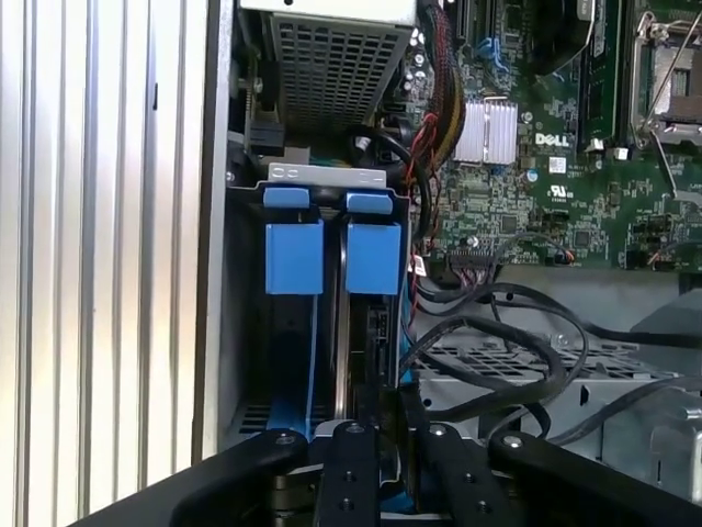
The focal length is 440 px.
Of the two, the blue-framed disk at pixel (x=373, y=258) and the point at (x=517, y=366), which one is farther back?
point at (x=517, y=366)

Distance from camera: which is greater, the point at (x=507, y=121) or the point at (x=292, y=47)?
point at (x=507, y=121)

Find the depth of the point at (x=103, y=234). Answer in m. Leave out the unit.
0.292

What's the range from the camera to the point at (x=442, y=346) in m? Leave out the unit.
0.315

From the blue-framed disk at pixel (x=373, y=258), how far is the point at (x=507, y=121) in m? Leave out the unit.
0.201

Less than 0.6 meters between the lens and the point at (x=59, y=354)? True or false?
true

